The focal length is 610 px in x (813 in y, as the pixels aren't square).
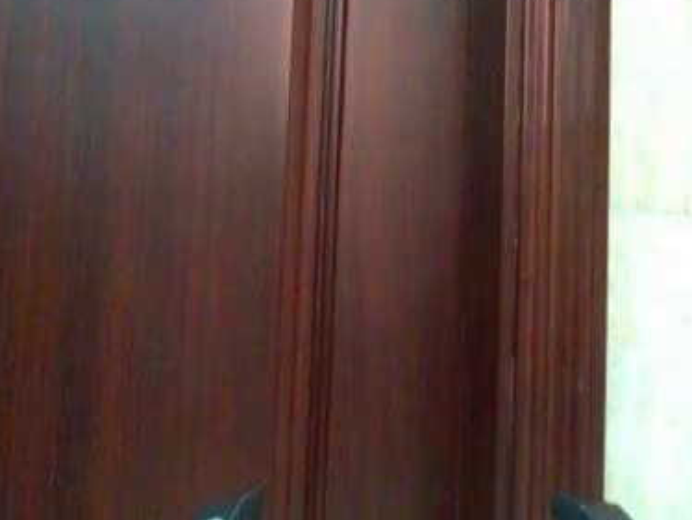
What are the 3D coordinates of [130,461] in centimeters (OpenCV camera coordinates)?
(-18.3, 12.9, 51.4)

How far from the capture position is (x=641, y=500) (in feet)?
1.436

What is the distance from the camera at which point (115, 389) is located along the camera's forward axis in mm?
517

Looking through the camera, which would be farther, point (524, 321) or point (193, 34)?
point (193, 34)

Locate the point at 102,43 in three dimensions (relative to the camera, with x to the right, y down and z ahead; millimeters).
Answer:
(-210, -140, 539)

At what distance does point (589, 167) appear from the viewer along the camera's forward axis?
17.43 inches

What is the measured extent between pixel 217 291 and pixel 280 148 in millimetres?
110

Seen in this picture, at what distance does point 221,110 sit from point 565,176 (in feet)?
0.972

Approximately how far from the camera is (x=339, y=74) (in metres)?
0.556

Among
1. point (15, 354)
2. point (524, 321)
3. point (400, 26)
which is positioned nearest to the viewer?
point (524, 321)

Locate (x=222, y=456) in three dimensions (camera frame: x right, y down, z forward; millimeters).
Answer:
(-106, 128, 521)

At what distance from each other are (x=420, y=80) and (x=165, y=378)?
0.997ft

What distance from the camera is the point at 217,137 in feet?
1.778

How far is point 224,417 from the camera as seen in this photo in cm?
52.4

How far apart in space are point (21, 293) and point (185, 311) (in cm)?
13.4

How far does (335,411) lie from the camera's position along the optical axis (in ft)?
1.741

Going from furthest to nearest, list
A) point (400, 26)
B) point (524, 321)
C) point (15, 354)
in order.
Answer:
point (400, 26), point (15, 354), point (524, 321)

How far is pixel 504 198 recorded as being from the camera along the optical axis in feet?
1.513

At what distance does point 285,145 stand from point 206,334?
143 mm

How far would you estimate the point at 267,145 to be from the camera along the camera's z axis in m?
0.545

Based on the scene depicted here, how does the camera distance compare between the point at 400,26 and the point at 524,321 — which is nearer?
the point at 524,321

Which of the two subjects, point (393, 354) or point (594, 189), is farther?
point (393, 354)

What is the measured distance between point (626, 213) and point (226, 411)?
35.2 centimetres
